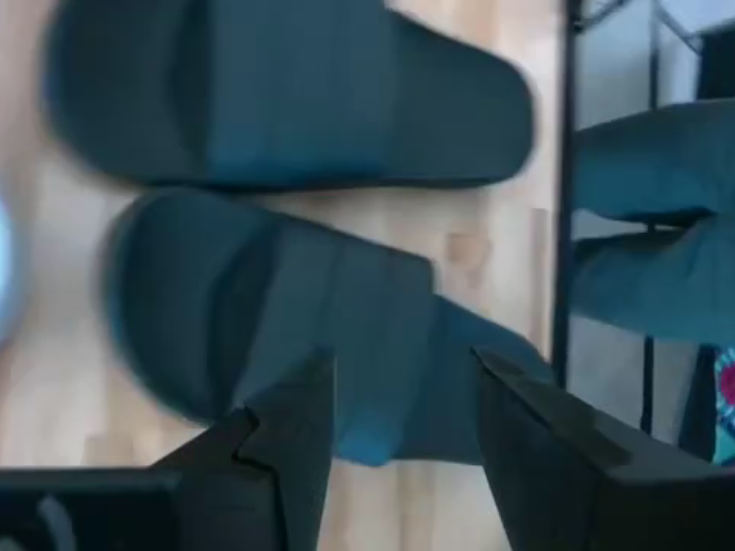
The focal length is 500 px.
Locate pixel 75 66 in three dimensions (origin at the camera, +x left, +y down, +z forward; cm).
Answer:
(9.9, -7.1, 16.5)

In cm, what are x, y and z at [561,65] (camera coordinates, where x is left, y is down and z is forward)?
(-13.5, -14.7, 34.7)

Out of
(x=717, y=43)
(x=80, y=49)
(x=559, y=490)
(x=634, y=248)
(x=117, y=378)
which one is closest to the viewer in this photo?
(x=559, y=490)

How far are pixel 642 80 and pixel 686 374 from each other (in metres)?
1.111

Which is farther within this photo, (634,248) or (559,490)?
(634,248)

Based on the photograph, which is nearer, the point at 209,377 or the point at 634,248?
the point at 209,377

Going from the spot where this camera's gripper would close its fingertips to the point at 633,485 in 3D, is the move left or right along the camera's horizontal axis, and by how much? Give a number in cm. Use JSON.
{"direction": "right", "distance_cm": 2.0}

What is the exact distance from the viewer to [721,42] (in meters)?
1.698

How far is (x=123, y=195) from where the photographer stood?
19.9 cm

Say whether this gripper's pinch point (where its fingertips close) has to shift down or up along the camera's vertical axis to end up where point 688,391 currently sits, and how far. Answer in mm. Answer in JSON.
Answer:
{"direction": "down", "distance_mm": 430}

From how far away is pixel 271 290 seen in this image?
0.635 ft

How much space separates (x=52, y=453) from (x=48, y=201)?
0.099m

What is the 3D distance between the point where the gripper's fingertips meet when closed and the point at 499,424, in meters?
0.028

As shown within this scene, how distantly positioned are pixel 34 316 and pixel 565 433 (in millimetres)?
196

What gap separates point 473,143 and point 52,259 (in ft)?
0.676

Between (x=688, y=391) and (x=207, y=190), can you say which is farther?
(x=688, y=391)

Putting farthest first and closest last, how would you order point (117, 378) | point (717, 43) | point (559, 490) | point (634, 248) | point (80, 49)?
point (717, 43) → point (634, 248) → point (117, 378) → point (80, 49) → point (559, 490)

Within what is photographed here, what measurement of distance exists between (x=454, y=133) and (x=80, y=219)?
0.594ft

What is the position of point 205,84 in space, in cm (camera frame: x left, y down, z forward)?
(6.0, -7.1, 18.3)

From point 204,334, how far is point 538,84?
272mm

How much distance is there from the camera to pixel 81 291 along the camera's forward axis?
0.629ft

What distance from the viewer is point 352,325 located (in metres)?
0.208

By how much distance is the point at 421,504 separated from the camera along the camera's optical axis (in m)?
0.299

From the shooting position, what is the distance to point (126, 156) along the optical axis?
178 millimetres

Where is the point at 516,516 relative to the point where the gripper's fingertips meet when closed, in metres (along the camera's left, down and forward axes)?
(-0.016, 0.019, -0.029)

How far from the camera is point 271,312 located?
0.194 m

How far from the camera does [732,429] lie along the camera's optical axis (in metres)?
1.784
